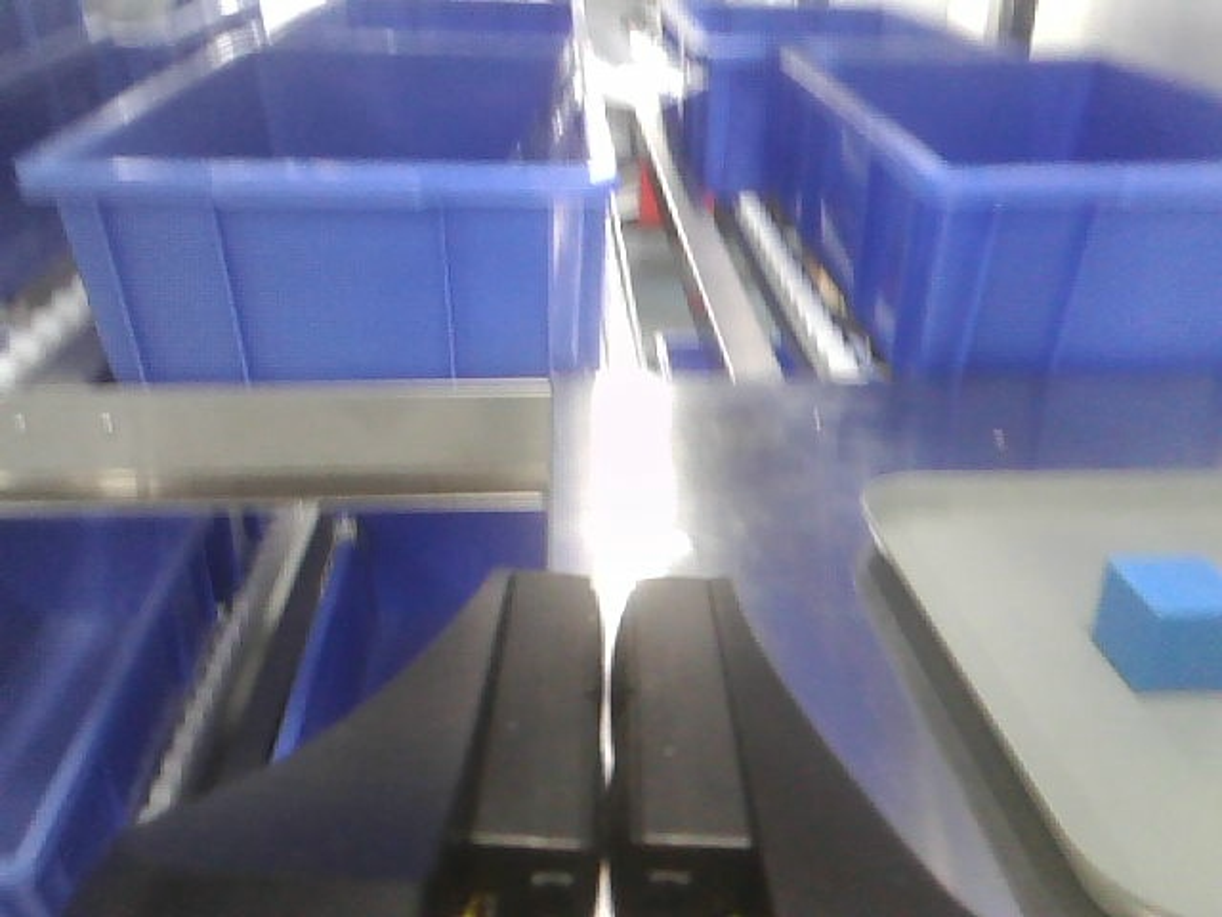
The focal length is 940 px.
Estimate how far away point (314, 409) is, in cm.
62.8
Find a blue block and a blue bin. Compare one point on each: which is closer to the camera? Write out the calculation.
Blue block: at (1159, 606), depth ≈ 31.3 cm
Blue bin: at (1024, 211), depth ≈ 58.8 cm
Compare the depths: 31.3 < 58.8
Answer: blue block
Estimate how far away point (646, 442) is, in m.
0.53
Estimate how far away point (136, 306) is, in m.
0.59
